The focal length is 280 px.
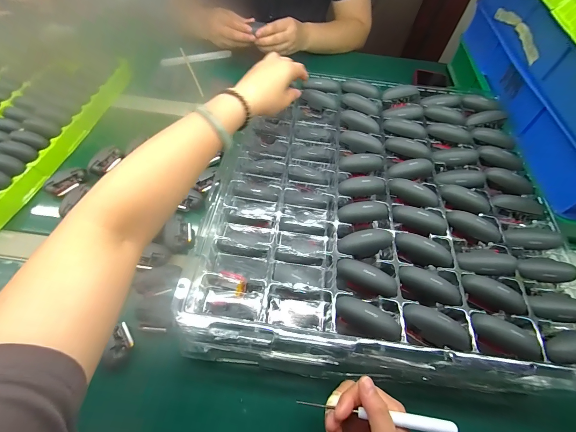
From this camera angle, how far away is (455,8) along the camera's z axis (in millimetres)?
1262

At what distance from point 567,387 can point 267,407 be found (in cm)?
34.6

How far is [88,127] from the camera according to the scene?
544mm

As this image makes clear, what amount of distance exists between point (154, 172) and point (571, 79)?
1.802ft

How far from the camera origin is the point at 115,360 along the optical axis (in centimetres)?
32.9

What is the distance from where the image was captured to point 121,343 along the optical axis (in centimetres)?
34.1

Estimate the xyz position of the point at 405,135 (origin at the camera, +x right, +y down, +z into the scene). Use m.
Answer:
(0.187, -0.129, 0.440)

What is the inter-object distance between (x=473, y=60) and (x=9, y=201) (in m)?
0.939

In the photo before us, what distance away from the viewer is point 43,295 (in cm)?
18.7

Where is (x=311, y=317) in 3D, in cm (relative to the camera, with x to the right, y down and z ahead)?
(2.6, 11.2, 30.4)

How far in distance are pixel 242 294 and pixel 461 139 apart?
41.1 cm

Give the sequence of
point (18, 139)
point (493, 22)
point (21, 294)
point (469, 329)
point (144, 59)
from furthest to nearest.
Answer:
point (144, 59), point (493, 22), point (18, 139), point (469, 329), point (21, 294)

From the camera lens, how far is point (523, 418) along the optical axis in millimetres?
337

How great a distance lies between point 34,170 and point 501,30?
35.30 inches

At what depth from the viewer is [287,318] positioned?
0.303 metres

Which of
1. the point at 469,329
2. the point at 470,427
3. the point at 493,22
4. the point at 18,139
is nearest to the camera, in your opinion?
the point at 469,329

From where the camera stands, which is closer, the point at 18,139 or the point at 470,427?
the point at 470,427

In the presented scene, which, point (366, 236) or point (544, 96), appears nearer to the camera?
point (366, 236)

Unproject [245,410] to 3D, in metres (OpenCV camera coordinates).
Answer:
(-0.055, 0.253, 0.358)

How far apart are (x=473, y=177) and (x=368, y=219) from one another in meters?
0.172

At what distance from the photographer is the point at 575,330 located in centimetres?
28.8

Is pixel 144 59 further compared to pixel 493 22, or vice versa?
pixel 144 59

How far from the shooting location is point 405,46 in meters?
1.469
